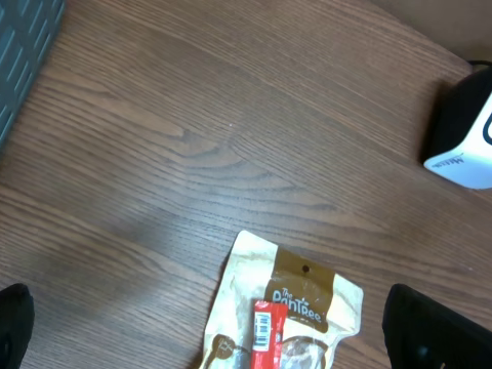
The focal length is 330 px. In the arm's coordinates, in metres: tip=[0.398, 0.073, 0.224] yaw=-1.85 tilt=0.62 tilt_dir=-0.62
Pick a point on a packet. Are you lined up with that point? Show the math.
Packet: at (269, 275)
Going straight down, the gripper lands at: (146, 249)
Error right in the image: about 0.118 m
Error up in the image: about -0.024 m
Image right, in the arm's axes = (cos(yaw), sin(yaw)) = (cos(-1.85), sin(-1.85)) = (-0.276, -0.961)
Image up, in the arm's axes = (-sin(yaw), cos(yaw)) = (0.961, -0.276)
Move = error right * image right + error up * image up = 0.118 * (-0.276, -0.961) + (-0.024) * (0.961, -0.276) = (-0.056, -0.107) m
Target = tip + move = (0.398, 0.073) + (-0.056, -0.107) = (0.342, -0.034) m
Distance to move = sqrt((-0.056)^2 + (-0.107)^2) = 0.121 m
Lined up (within 0.02 m)? 0.121 >= 0.02, so no
